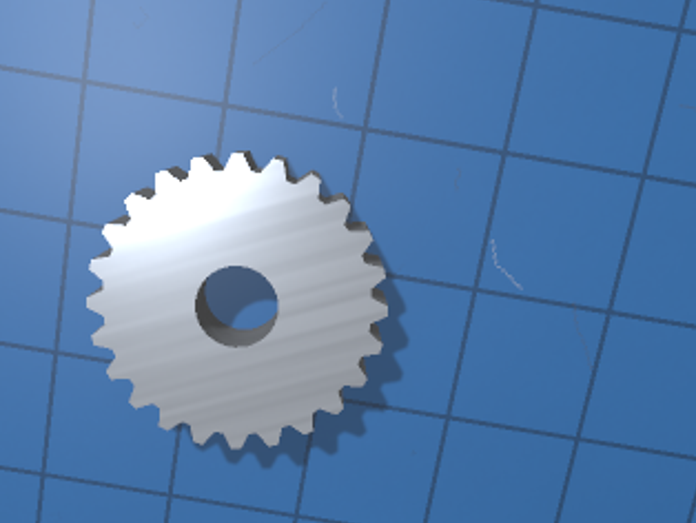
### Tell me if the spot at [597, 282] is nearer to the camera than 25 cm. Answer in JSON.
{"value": true}

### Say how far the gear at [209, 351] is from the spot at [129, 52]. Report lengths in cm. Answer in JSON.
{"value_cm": 3.8}

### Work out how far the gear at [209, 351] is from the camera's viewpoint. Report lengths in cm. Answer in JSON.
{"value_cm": 10.5}

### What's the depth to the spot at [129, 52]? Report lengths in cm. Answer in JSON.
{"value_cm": 10.8}

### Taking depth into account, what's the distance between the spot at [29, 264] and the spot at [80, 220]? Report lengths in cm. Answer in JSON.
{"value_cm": 0.9}

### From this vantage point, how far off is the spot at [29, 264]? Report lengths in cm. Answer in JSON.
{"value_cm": 11.2}

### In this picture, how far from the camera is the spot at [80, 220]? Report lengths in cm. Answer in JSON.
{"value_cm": 11.1}

